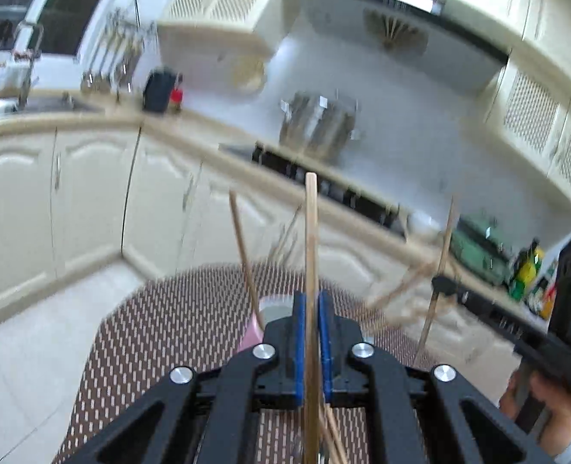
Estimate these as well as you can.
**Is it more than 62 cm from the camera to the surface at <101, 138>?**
Yes.

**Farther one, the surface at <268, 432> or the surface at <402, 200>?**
Of the surface at <268, 432> and the surface at <402, 200>, the more distant from the viewpoint is the surface at <402, 200>.

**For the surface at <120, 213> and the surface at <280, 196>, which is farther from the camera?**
Comparing the surface at <120, 213> with the surface at <280, 196>, the object at greater depth is the surface at <120, 213>.

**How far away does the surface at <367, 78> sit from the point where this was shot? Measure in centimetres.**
Relative to the camera, the surface at <367, 78> sits at a depth of 112.6 cm.

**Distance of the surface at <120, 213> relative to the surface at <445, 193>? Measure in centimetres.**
Taking depth into account, the surface at <445, 193> and the surface at <120, 213> are 160.4 cm apart.

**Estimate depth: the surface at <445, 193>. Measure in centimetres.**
The picture puts the surface at <445, 193> at a depth of 113.2 cm.

